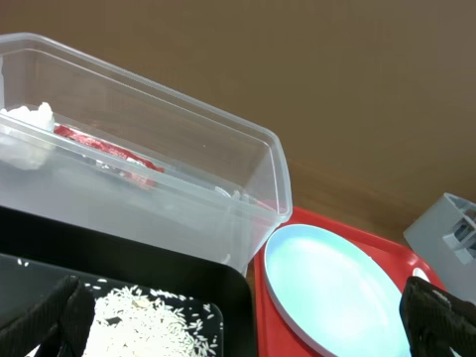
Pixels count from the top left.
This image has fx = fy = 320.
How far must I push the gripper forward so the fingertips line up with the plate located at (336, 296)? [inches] approximately 7.9 in
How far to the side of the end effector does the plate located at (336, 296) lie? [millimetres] 102 mm to the right
